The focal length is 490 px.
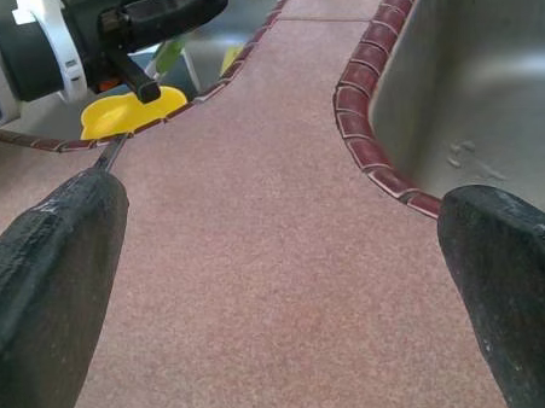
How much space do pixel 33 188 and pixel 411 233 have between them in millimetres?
186

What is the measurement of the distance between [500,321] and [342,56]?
205 mm

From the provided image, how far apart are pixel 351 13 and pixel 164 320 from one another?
0.212 m

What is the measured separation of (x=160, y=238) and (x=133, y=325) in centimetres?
3.9

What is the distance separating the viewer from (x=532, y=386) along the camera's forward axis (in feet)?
0.248

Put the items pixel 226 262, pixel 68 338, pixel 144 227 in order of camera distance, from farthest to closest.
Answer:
pixel 144 227, pixel 226 262, pixel 68 338

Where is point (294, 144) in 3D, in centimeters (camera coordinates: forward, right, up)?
(22.2, 1.0, 2.8)

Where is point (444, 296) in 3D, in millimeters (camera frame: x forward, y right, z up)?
(161, 55, -29)

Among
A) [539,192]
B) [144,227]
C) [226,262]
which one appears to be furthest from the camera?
[539,192]

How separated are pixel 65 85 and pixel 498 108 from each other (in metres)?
0.354

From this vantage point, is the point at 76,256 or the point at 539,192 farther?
the point at 539,192

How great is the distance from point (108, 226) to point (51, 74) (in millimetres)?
195

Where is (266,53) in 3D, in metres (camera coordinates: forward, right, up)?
(0.279, -0.004, 0.088)

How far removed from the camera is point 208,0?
11.32 inches

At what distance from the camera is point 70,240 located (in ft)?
0.234

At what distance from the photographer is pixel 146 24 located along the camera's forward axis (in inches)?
10.61

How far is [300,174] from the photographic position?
209 mm

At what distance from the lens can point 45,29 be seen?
234 millimetres

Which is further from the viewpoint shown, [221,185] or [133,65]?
[133,65]

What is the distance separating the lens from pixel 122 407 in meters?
0.159

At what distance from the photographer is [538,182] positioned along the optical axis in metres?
0.372

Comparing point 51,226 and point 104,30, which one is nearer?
point 51,226

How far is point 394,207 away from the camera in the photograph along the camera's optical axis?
18.8 centimetres
